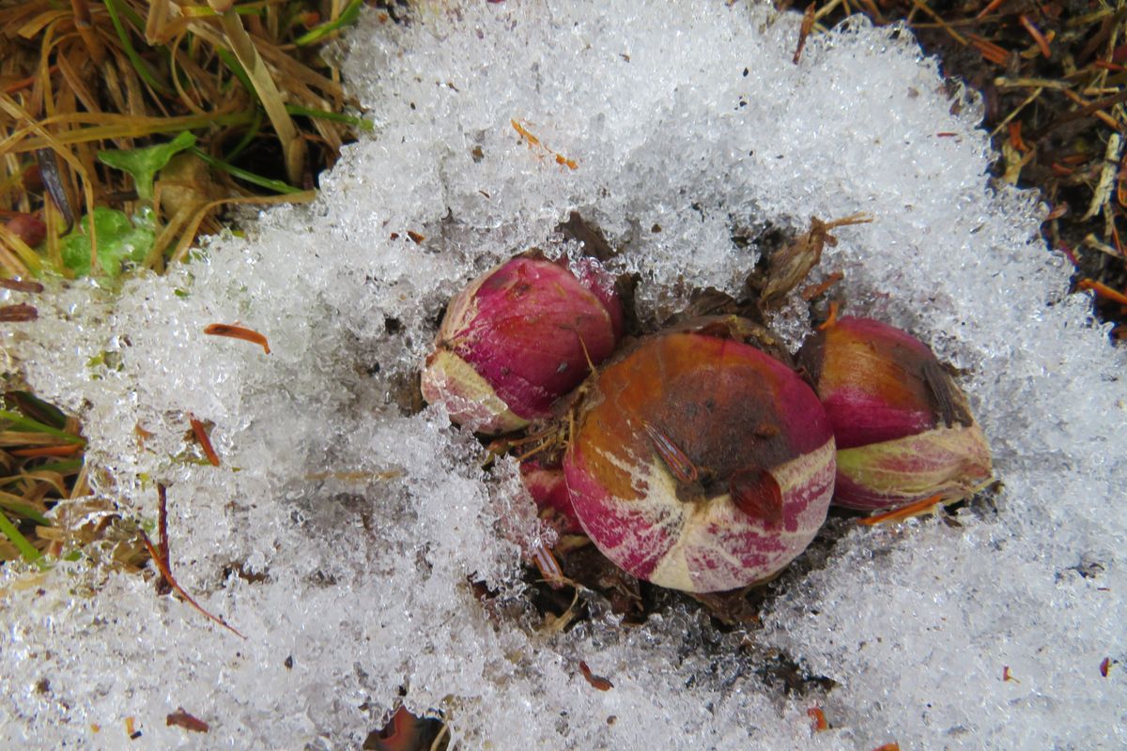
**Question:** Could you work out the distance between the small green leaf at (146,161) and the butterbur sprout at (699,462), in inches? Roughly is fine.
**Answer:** ~4 in

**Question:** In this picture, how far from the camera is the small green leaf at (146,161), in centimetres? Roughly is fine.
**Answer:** Around 16 cm.

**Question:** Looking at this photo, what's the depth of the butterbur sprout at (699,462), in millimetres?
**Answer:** The camera is 115 mm from the butterbur sprout at (699,462).

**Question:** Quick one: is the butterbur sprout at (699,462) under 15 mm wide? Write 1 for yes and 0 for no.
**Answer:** 0

